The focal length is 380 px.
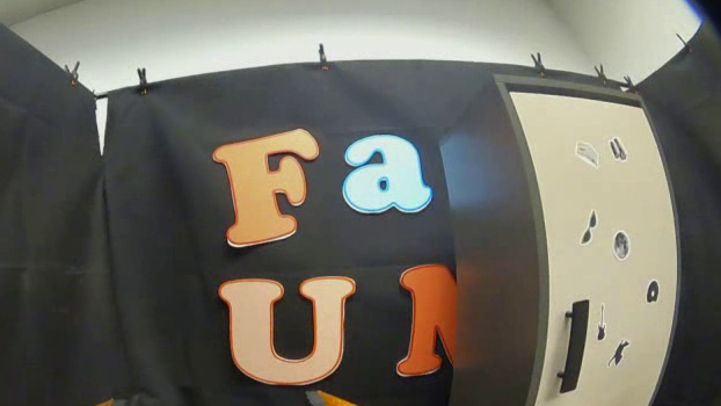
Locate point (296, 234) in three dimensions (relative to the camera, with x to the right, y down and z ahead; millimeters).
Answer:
(-164, 93, 938)

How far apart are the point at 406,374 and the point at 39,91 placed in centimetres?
120.7

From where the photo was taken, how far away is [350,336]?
2.901ft

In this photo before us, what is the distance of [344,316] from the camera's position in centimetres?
89.8

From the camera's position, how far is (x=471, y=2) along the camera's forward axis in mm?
1389

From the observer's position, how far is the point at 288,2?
1.171 meters

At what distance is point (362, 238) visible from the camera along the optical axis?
0.950 m

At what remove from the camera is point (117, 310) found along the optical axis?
0.787 meters

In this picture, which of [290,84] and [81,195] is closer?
[81,195]

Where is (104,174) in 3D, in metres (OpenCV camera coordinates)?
(-0.718, -0.110, 0.875)

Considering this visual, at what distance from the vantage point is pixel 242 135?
990mm

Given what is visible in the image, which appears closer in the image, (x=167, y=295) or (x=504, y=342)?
(x=504, y=342)

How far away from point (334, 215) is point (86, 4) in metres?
1.648

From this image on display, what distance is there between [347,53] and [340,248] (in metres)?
0.706

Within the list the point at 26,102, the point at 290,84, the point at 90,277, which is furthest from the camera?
the point at 290,84

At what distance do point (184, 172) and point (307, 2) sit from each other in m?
0.846

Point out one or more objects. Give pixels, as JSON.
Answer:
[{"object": "cabinet", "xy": [588, 274]}, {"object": "dark handle", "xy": [575, 343]}]

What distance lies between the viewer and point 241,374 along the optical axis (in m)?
0.851
